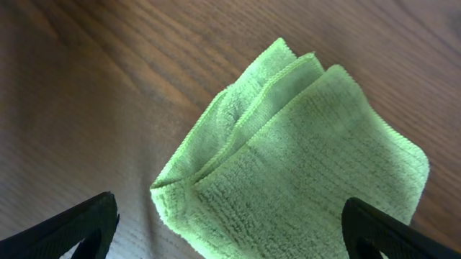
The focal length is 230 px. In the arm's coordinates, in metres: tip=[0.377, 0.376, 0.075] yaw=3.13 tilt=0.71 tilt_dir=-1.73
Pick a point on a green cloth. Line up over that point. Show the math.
Green cloth: pixel (290, 148)
Spot straight below the gripper: (216, 206)
Offset right in the picture ~ 0.051 m
Offset up in the picture ~ 0.040 m
Picture right, in the arm's axes = (cos(yaw), sin(yaw)) = (cos(3.13), sin(3.13)) = (-1.000, 0.012)
Picture up, in the arm's axes = (-sin(yaw), cos(yaw)) = (-0.012, -1.000)
Move = offset right * picture right + offset up * picture up = 0.051 * (-1.000, 0.012) + 0.040 * (-0.012, -1.000) = (-0.051, -0.039) m
Target = tip + move = (0.377, 0.376) + (-0.051, -0.039) = (0.326, 0.337) m
Distance to move = sqrt((-0.051)**2 + (-0.039)**2) = 0.064 m
Lined up before the move (within 0.02 m)? 0.064 >= 0.02, so no
